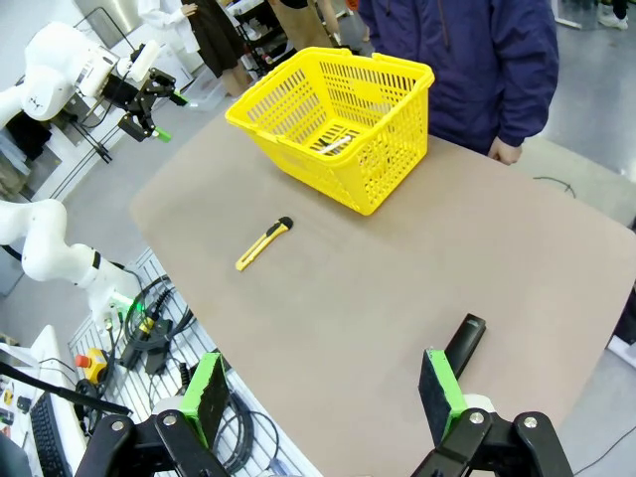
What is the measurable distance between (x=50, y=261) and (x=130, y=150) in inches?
123.10

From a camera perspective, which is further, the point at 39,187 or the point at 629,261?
the point at 39,187

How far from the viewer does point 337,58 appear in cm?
66.8

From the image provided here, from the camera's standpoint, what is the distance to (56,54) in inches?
16.95

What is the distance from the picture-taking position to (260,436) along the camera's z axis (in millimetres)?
650

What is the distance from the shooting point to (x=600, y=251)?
0.448 m

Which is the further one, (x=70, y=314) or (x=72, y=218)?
(x=72, y=218)

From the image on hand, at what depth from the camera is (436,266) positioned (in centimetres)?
55.3

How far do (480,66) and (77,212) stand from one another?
382.1 centimetres

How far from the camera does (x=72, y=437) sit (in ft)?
2.406

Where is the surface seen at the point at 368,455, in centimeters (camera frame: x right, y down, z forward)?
(6.9, 28.6, 43.7)

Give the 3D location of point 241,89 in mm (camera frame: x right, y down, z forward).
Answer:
(-562, -1160, 2461)

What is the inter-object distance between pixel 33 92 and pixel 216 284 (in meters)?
0.524

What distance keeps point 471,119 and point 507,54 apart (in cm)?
19.4

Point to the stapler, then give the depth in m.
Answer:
(464, 343), 0.435 m

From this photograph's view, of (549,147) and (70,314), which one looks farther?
(70,314)

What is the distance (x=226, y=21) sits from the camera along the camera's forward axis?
197.7 cm

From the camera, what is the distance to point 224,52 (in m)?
2.069
